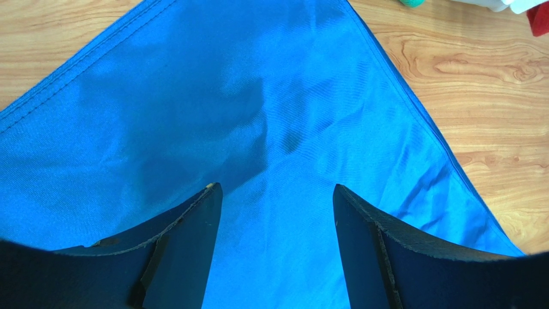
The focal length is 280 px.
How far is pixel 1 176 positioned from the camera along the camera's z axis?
0.14 meters

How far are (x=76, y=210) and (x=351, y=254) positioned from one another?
15.3 centimetres

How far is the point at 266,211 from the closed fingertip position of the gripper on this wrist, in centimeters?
6.0

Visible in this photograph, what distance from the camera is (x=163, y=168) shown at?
176mm

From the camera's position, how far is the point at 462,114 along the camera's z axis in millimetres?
283

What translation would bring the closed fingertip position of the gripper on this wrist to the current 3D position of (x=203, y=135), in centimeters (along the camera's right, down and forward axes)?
(-4.8, -3.3, 3.5)

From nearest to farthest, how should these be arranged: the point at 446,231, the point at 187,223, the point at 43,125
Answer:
the point at 187,223 → the point at 43,125 → the point at 446,231

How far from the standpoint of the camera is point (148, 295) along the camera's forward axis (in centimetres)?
6.7

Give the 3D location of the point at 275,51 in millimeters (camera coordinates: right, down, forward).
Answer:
(-2, -76, 199)

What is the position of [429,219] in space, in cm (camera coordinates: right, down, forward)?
(14.8, 6.1, 27.1)

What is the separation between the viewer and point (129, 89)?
0.17m

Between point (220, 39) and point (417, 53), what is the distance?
0.597 feet

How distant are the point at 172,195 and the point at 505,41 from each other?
1.230 feet

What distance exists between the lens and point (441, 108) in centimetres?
27.0

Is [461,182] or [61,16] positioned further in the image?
[461,182]

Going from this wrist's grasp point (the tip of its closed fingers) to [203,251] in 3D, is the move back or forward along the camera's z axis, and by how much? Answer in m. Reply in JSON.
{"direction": "back", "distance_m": 0.034}

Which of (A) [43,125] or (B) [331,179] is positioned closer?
(A) [43,125]

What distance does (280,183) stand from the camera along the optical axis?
20.8 cm

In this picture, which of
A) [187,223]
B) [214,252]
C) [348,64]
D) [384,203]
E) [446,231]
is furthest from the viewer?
[446,231]

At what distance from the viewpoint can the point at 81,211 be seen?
0.16m

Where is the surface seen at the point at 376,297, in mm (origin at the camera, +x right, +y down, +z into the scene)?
(30, 43, 85)

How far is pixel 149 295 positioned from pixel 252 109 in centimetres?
14.6

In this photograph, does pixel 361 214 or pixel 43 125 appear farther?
pixel 43 125

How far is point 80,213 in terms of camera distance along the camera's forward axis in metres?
0.16

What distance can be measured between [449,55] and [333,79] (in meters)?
0.14

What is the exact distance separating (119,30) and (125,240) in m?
0.14

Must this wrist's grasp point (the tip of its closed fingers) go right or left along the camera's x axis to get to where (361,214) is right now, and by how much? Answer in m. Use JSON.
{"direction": "right", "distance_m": 0.031}
